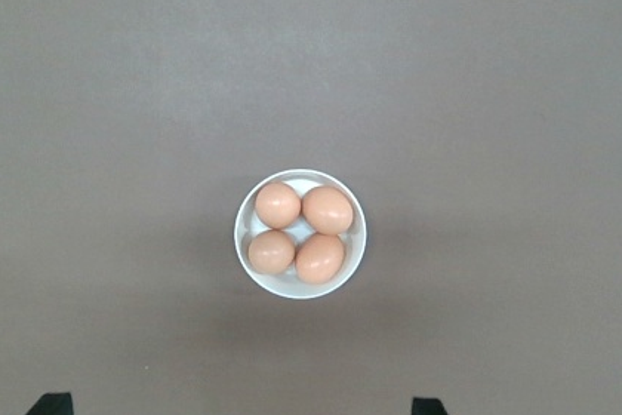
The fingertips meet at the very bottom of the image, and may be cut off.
You're looking through the wrist camera. How would you move to aim straight at the bowl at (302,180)? Reply in plain English.
=> Relative to where the gripper currently aims, the bowl lies 1.2 inches to the right and 1.4 inches up.
The brown egg at (319,261) on the left side of the tool? (yes/no)
=> No.
Teleop check — nudging the hand 7 inches forward, would it still be short of the bowl? (yes/no)
=> Yes.
